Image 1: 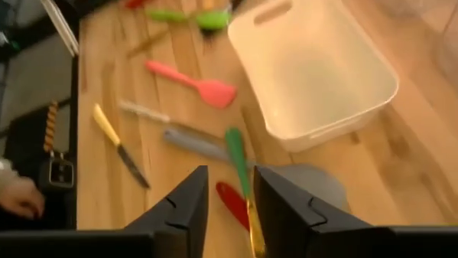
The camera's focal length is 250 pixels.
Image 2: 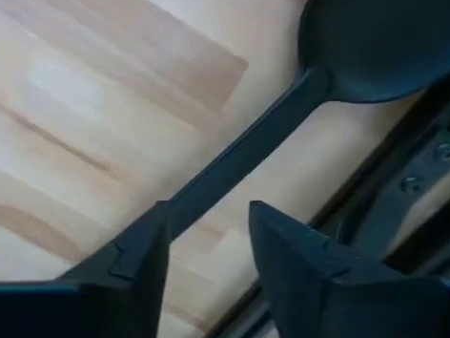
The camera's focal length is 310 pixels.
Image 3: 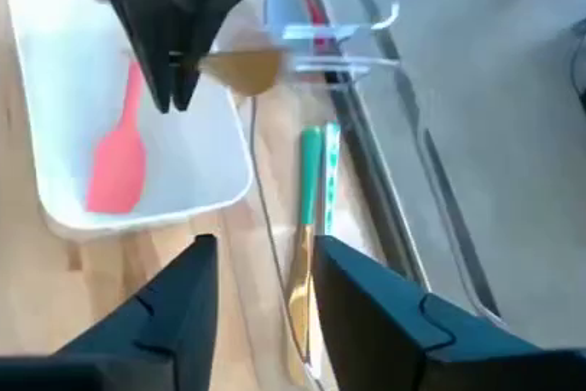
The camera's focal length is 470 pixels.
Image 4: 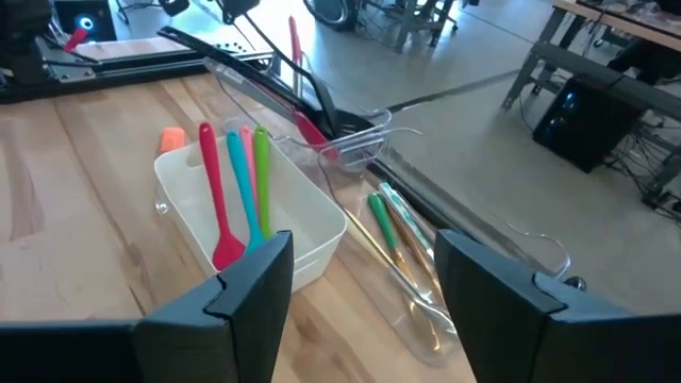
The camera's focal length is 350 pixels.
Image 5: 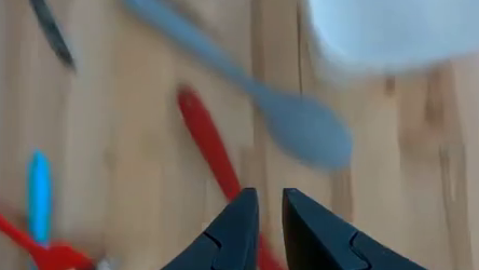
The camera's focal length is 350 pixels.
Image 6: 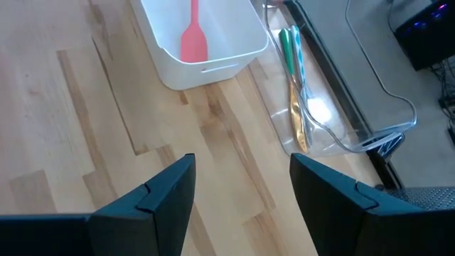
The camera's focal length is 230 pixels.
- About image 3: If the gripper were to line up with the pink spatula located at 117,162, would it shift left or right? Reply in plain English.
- Relative to the gripper, the pink spatula located at 117,162 is on the left.
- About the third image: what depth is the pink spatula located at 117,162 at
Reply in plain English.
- In camera coordinates, the pink spatula located at 117,162 has a depth of 352 mm.
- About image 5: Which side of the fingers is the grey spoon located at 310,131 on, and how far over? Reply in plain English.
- The horizontal offset in the image from the tool tip to the grey spoon located at 310,131 is 49 mm to the right.
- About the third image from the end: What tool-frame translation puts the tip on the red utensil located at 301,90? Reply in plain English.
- The arm brings its fingertips to the red utensil located at 301,90 by translating the gripper 68 mm to the left, 10 mm up and 436 mm forward.
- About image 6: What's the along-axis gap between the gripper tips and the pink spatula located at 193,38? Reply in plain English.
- In the gripper's forward direction, the gap from the tips to the pink spatula located at 193,38 measures 254 mm.
